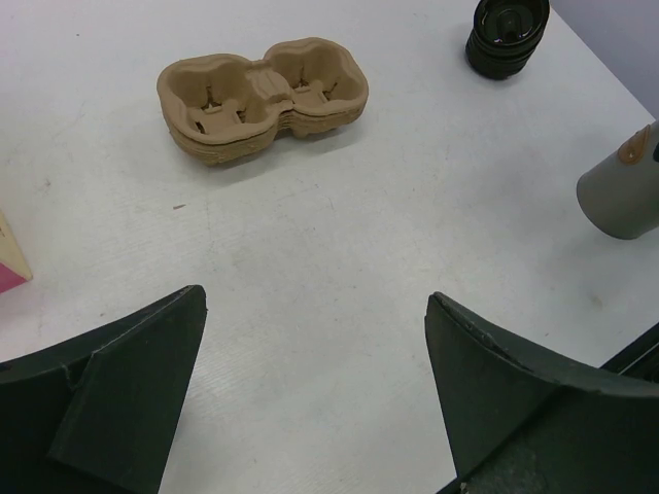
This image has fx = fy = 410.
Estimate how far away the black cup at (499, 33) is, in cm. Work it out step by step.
Actual size ≈ 8.3 cm
Edge pixels: (474, 27), (537, 44)
Size in the image = √((537 - 474)² + (44 - 27)²) = 65 px
Distance from the camera = focal length · actual size / size in the image = 410 · 8.3 / 65 = 52.4 cm
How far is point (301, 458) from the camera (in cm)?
33.9
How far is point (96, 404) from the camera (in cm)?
8.2
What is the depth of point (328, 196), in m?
0.448
